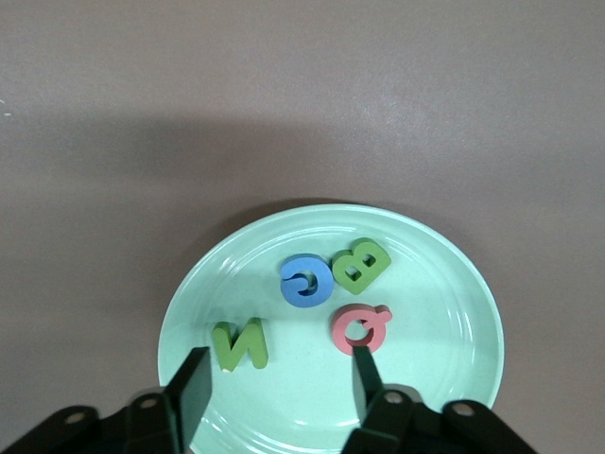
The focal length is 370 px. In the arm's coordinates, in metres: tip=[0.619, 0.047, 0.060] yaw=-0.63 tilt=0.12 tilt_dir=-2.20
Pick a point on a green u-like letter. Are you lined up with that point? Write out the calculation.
Green u-like letter: at (250, 340)
Going straight down, the gripper lands at: (285, 306)
Offset right in the image ≈ -0.020 m
Offset up in the image ≈ -0.020 m
Image right, in the arm's axes = (cos(yaw), sin(yaw)) = (cos(-0.63), sin(-0.63)) = (0.808, -0.589)
Image up, in the arm's axes = (-sin(yaw), cos(yaw)) = (0.589, 0.808)
Move = offset right · image right + offset up · image up = -0.020 · (0.808, -0.589) + (-0.020) · (0.589, 0.808) = (-0.028, -0.004) m
Target = tip + move = (0.619, 0.047) + (-0.028, -0.004) = (0.591, 0.043) m
Distance to move = √((-0.028)² + (-0.004)²) = 0.028 m
Lined up (within 0.02 m)? 0.028 ≥ 0.02, so no
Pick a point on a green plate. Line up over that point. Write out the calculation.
Green plate: at (293, 406)
Going straight down, the gripper lands at: (285, 306)
Offset right in the image ≈ 0.004 m
Offset up in the image ≈ -0.071 m
Image right, in the arm's axes = (cos(yaw), sin(yaw)) = (cos(-0.63), sin(-0.63)) = (0.808, -0.589)
Image up, in the arm's axes = (-sin(yaw), cos(yaw)) = (0.589, 0.808)
Move = offset right · image right + offset up · image up = 0.004 · (0.808, -0.589) + (-0.071) · (0.589, 0.808) = (-0.039, -0.060) m
Target = tip + move = (0.619, 0.047) + (-0.039, -0.060) = (0.580, -0.013) m
Distance to move = √((-0.039)² + (-0.060)²) = 0.072 m
Lined up already (within 0.02 m)? 0.072 ≥ 0.02, so no
